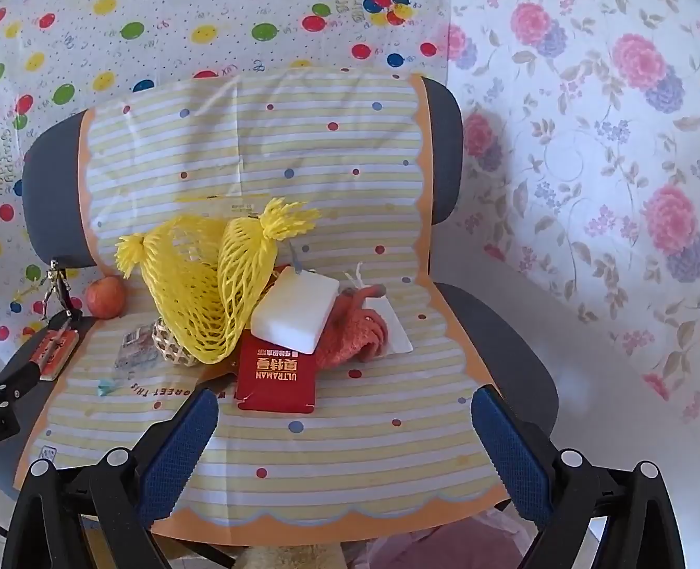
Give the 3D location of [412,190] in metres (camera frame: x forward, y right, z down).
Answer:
(0.456, 0.093, -0.140)

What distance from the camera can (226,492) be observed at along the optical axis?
0.740ft

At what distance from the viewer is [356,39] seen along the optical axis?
0.547 meters

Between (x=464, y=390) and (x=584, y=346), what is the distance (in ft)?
1.189

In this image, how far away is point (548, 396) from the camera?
1.057 ft

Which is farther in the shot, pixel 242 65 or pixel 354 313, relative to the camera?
pixel 242 65

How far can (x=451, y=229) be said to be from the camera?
0.820 meters

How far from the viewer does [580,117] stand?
0.405 metres

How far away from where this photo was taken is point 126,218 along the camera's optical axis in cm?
36.9

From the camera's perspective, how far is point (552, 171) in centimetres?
50.1

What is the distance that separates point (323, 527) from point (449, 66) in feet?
2.998

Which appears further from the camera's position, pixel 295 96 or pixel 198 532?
pixel 295 96

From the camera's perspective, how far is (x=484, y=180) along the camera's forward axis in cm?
67.0

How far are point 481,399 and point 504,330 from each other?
384 millimetres

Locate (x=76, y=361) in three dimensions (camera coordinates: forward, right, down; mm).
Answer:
(357, -431, 115)

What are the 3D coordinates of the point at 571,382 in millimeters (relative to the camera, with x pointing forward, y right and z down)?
(533, 466, 197)

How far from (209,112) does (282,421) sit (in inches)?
15.95

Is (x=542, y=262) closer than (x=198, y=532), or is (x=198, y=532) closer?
(x=198, y=532)

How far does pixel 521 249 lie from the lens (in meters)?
0.620

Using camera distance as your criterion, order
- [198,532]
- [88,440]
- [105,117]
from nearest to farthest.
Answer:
[198,532] → [88,440] → [105,117]

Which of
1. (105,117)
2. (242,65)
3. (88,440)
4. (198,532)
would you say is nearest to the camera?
(198,532)

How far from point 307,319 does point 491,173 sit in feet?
1.843

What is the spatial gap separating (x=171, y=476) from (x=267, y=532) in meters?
0.202
